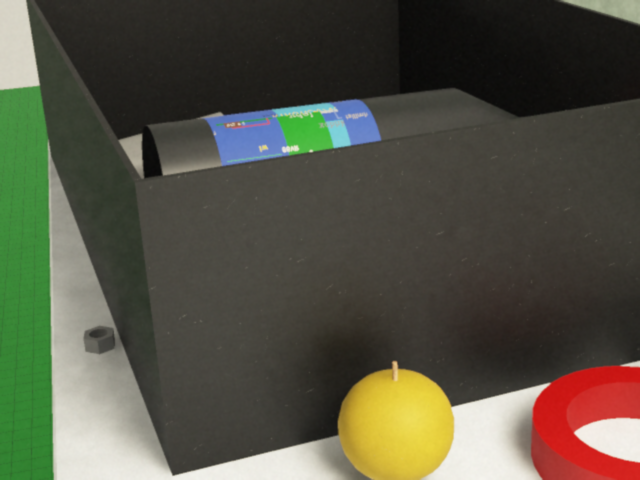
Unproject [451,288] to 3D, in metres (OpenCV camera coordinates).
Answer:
(0.074, 0.027, 0.581)

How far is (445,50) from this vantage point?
3.473 ft

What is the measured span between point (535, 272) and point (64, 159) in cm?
47.5

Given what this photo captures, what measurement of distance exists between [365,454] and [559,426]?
0.348ft

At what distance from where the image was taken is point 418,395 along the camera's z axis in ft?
1.729

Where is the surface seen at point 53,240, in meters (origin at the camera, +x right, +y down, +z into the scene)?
(-0.225, 0.000, 0.875)

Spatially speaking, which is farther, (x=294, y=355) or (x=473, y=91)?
(x=473, y=91)

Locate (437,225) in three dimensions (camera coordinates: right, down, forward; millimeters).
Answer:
(64, -8, 562)

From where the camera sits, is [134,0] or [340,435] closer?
[340,435]

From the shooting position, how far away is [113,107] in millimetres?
1085

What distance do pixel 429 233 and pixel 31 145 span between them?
3.843 meters

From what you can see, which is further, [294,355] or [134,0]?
[134,0]

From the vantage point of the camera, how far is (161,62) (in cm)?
108.5

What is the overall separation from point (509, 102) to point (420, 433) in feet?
1.647

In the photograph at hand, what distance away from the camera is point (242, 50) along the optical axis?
3.642 feet

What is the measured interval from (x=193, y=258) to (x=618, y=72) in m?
0.413

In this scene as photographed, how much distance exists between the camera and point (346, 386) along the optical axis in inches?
22.87

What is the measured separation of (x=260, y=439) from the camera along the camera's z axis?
57.4 centimetres

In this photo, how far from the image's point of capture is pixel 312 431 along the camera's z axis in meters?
0.584

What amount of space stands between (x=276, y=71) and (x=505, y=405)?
61.2 cm

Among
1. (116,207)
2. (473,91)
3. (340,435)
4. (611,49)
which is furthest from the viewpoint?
(473,91)

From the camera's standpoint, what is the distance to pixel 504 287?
0.593 m

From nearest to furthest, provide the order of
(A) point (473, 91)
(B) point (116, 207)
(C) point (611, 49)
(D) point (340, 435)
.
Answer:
(D) point (340, 435) < (B) point (116, 207) < (C) point (611, 49) < (A) point (473, 91)
